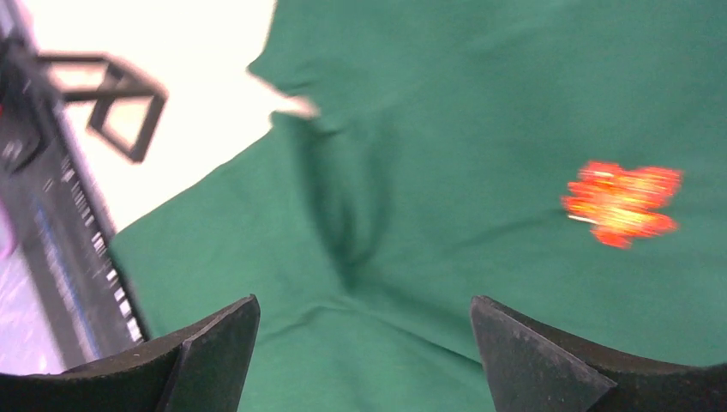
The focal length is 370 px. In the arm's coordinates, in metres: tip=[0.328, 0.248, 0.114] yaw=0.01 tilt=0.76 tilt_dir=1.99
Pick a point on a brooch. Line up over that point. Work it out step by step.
Brooch: pixel (622, 203)
Spot straight below the gripper: (421, 258)
Gap right in the image ≈ 0.111 m
Gap up in the image ≈ 0.036 m
Image right, in the arm's axes = (cos(yaw), sin(yaw)) = (cos(0.01), sin(0.01)) = (1.000, 0.010)
Image up, in the arm's axes = (-sin(yaw), cos(yaw)) = (-0.010, 1.000)
Move = gap right * image right + gap up * image up = 0.111 * (1.000, 0.010) + 0.036 * (-0.010, 1.000) = (0.111, 0.037) m
Goal = tip + move = (0.328, 0.248) + (0.111, 0.037) = (0.439, 0.285) m
Length of the move = sqrt(0.111^2 + 0.037^2) = 0.117 m
Lined up to begin with (within 0.02 m)? 0.117 >= 0.02, so no
